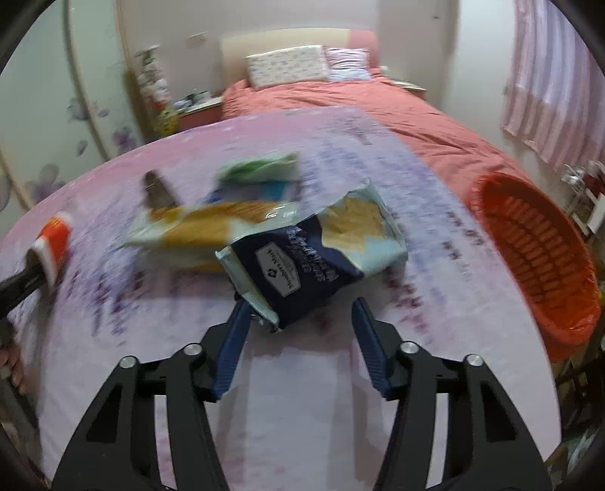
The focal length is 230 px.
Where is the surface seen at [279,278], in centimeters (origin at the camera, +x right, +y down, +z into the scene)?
(-1.2, 1.8, 12.3)

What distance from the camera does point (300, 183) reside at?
22.7cm

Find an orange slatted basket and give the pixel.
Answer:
(537, 257)

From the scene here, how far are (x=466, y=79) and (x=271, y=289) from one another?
10.558 feet

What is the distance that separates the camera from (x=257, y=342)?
13.0cm

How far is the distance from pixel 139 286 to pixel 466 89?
3265 mm

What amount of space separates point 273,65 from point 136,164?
5.939 ft

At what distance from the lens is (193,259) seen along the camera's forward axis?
151 millimetres

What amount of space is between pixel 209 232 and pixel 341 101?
1.491m

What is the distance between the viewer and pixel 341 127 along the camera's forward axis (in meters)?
0.324

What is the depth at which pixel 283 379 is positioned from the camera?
11.5cm

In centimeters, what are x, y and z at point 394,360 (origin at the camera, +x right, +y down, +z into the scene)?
(3.2, 4.0, 7.1)

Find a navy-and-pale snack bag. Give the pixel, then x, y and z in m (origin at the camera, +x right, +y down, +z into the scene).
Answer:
(303, 264), at (0.000, 0.010, 0.121)

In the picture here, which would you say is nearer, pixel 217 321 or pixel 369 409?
pixel 369 409

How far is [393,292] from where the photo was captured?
0.147 metres

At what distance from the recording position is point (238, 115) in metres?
1.179

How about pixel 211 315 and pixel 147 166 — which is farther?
pixel 147 166

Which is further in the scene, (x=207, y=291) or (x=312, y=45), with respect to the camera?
(x=312, y=45)

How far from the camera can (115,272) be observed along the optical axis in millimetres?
168

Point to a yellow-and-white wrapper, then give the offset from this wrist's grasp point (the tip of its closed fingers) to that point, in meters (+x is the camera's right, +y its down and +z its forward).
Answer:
[204, 226], offset (-0.068, -0.050, 0.022)

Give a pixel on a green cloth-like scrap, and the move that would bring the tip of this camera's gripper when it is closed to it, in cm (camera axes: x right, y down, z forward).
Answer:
(261, 170), offset (-3.2, -9.4, 4.1)
